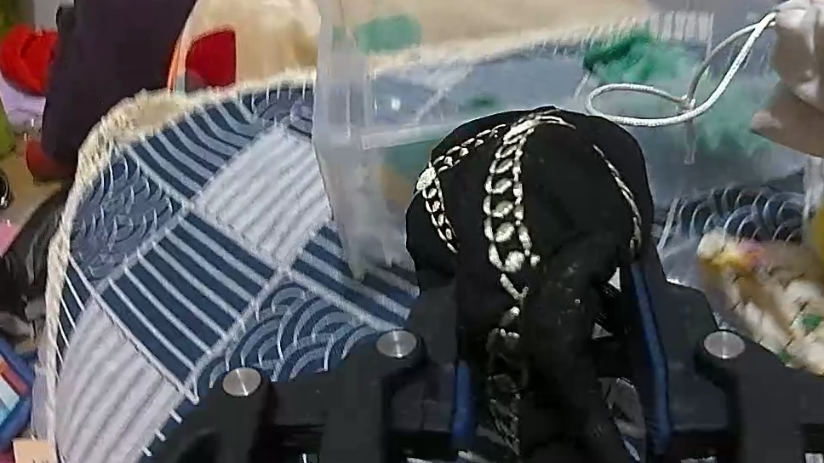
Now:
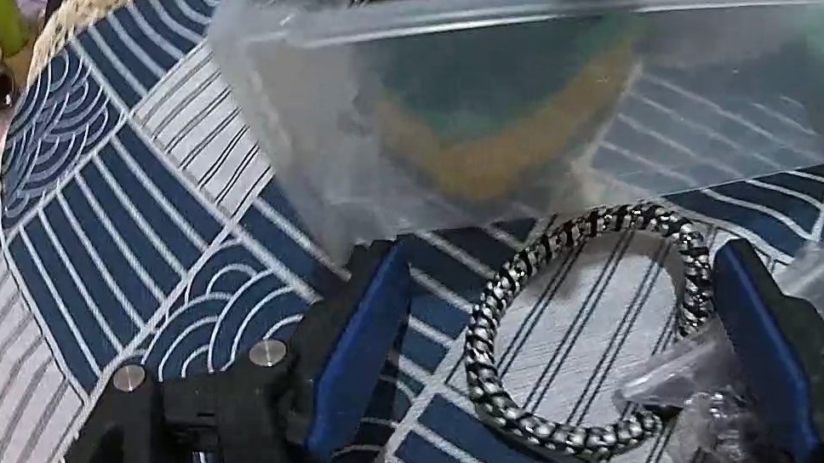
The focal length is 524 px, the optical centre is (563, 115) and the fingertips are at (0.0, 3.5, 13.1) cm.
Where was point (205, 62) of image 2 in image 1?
[245, 167]
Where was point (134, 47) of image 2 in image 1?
[181, 156]
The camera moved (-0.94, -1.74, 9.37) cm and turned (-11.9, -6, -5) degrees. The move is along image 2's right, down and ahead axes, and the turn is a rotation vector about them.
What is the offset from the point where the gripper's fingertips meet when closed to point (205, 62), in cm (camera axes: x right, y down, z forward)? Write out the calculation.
Match in image 1: (245, 167)
Lens distortion: significant, but it mostly cancels in the depth
Without the rotation = (245, 167) rotated by (11.9, 6, 5) degrees = (316, 34)
Disparity in x = 316 - 205 = 111 px
Pixels from centre = 316 - 563 = -247 px
Depth = (focal length * move right - pixels from centre * move ahead) / disparity = (524 * (-0.94) - (-247) * 9.37) / 111 = (-492.56 - (-2314.39)) / 111 = 1821.83 / 111 = 16.4 cm
Right of the camera: about -13.5 cm
Down from the camera: about -2.0 cm
Offset = (right, down, depth) - fingertips = (-13.5, -2.0, 16.4) - (0.0, 3.5, 13.1) = (-13.5, -5.5, 3.3) cm
Between the fingers? no
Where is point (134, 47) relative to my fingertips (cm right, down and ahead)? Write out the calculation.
Match in image 1: (181, 156)
Lens distortion: too large to triangulate
Depth: about 16.0 cm
Right of the camera: about -17.6 cm
Down from the camera: about -2.8 cm
Offset = (right, down, depth) - fingertips = (-17.6, -2.8, 16.0) - (0.0, 3.5, 13.1) = (-17.6, -6.3, 2.9) cm
Between the fingers? no
